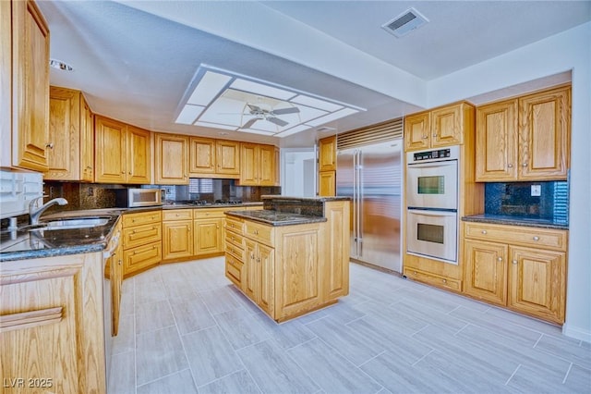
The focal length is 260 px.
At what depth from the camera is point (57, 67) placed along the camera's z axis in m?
2.08

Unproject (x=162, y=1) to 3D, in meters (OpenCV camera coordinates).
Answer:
(-0.76, -1.11, 1.47)

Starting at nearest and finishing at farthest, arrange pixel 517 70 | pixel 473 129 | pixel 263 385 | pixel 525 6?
pixel 263 385 < pixel 525 6 < pixel 517 70 < pixel 473 129

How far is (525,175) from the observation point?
8.62 feet

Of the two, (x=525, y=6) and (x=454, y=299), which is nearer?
(x=525, y=6)

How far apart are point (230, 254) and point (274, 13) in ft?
8.12

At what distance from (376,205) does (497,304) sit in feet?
5.80

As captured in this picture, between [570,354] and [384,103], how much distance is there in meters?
2.64

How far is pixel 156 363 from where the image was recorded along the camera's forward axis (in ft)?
5.87

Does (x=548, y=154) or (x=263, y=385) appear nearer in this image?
(x=263, y=385)

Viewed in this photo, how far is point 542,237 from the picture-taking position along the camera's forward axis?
2.32m

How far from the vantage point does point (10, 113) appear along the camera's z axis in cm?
125

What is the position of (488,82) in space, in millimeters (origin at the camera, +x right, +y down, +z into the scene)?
(1969, -1166, 2635)

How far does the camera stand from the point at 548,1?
183cm

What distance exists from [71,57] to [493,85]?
3.74 m

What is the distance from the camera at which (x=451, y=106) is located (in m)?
2.95

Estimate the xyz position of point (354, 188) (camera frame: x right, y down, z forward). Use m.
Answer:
(0.95, -0.14, 4.17)

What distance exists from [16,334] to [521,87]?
406 centimetres

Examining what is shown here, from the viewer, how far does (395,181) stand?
11.8 feet

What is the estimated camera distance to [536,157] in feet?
8.38

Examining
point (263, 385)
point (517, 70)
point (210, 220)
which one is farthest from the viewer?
point (210, 220)

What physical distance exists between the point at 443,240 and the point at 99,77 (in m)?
3.87

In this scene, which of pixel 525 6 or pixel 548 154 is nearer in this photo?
pixel 525 6
